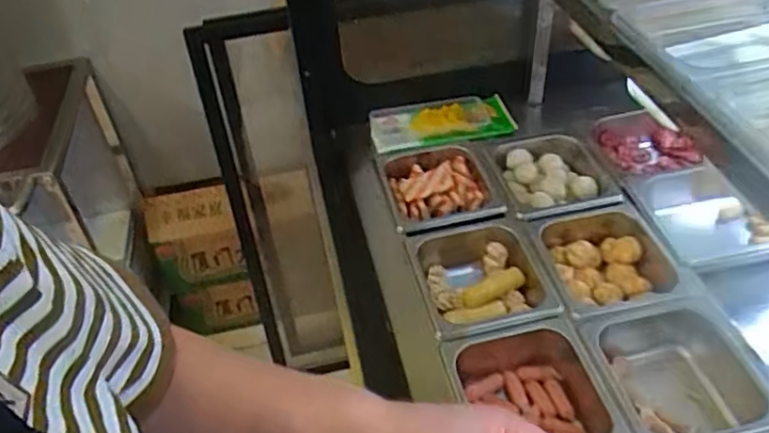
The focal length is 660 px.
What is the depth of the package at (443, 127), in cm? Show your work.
Opposite edges: (370, 133), (509, 112)
Real size ≈ 22.8 cm
Size in the image = √((509 − 370)² + (133 − 112)²) = 141 px
Distance = focal length × real size / size in the image = 660 × 22.8 / 141 = 106.7 cm
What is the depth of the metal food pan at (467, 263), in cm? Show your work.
Opposite edges: (418, 289), (537, 262)
Real size ≈ 15.7 cm
Size in the image = √((537 − 418)² + (289 − 262)²) = 122 px
Distance = focal length × real size / size in the image = 660 × 15.7 / 122 = 84.9 cm
